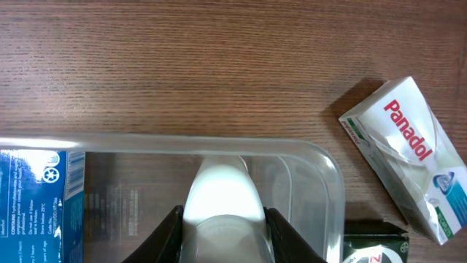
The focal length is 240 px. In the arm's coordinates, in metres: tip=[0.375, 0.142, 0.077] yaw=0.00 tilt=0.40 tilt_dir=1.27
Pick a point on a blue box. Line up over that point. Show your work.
Blue box: pixel (36, 204)
Spot straight below the gripper: (230, 217)
Gap right in the picture ≈ -0.106 m
Gap up in the picture ≈ -0.011 m (measured parallel to the ground, though from here the point appears above the landing spot)
Picture right, in the arm's axes = (cos(yaw), sin(yaw)) = (cos(0.00), sin(0.00)) = (1.000, 0.000)
Picture up, in the arm's axes = (-sin(yaw), cos(yaw)) = (0.000, 1.000)
Move = gap right * picture right + gap up * picture up = -0.106 * (1.000, 0.000) + (-0.011) * (0.000, 1.000) = (-0.106, -0.011) m
Target = tip + move = (0.375, 0.142) + (-0.106, -0.011) = (0.269, 0.131) m
Length of the move = sqrt((-0.106)^2 + (-0.011)^2) = 0.107 m
Lined up before the move (within 0.02 m)? 0.107 >= 0.02, so no
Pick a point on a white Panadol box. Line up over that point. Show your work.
White Panadol box: pixel (408, 156)
Spot straight below the gripper: (230, 217)
Gap right in the picture ≈ 0.133 m
Gap up in the picture ≈ 0.014 m
Picture right, in the arm's axes = (cos(yaw), sin(yaw)) = (cos(0.00), sin(0.00)) = (1.000, 0.000)
Picture up, in the arm's axes = (-sin(yaw), cos(yaw)) = (0.000, 1.000)
Move = gap right * picture right + gap up * picture up = 0.133 * (1.000, 0.000) + 0.014 * (0.000, 1.000) = (0.133, 0.014) m
Target = tip + move = (0.375, 0.142) + (0.133, 0.014) = (0.508, 0.156) m
Length of the move = sqrt(0.133^2 + 0.014^2) = 0.134 m
Lined up before the move (within 0.02 m)? 0.134 >= 0.02, so no
